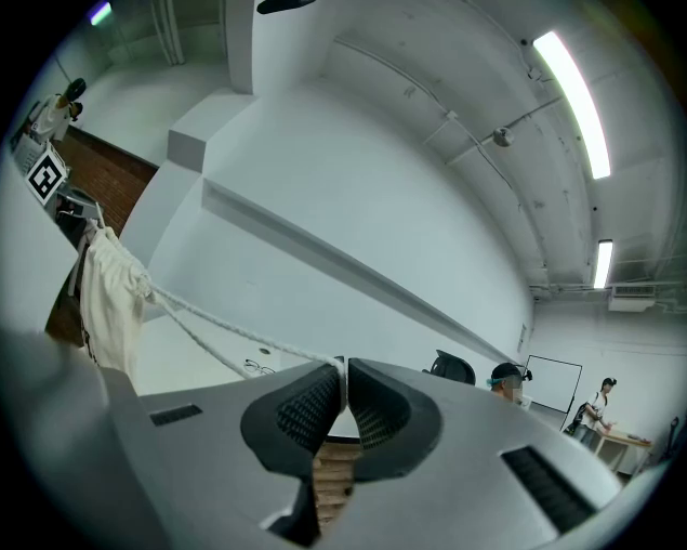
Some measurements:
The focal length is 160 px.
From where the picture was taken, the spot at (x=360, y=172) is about 114.9 centimeters away.
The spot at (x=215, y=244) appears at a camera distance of 94.9 centimeters.
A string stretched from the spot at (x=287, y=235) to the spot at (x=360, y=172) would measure 74.1 centimeters.
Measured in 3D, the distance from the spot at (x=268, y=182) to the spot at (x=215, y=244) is 54.8 centimeters.
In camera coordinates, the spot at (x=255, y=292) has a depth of 102.5 centimeters.
